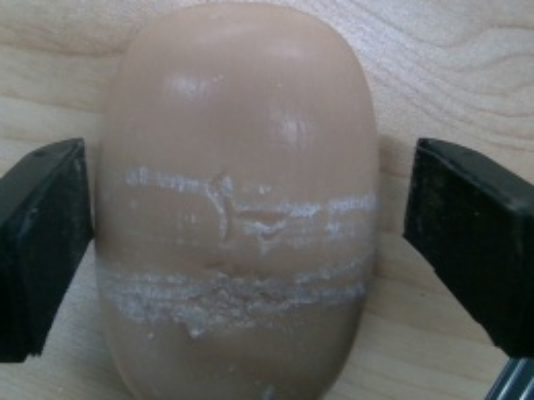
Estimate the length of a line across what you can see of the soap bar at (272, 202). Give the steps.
Actual span: about 4.9 cm
Opposite edges: (95, 202), (376, 202)
Apparent span = 376 - 95 = 281 px
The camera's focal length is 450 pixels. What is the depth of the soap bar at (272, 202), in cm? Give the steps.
Distance from the camera = focal length * actual span / apparent span = 450 * 4.9 / 281 = 7.8 cm
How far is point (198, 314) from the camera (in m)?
0.075
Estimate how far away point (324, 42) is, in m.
0.077
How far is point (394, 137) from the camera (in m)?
0.105
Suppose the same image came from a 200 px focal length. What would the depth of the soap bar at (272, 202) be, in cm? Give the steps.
Distance from the camera = focal length * actual span / apparent span = 200 * 4.9 / 281 = 3.5 cm
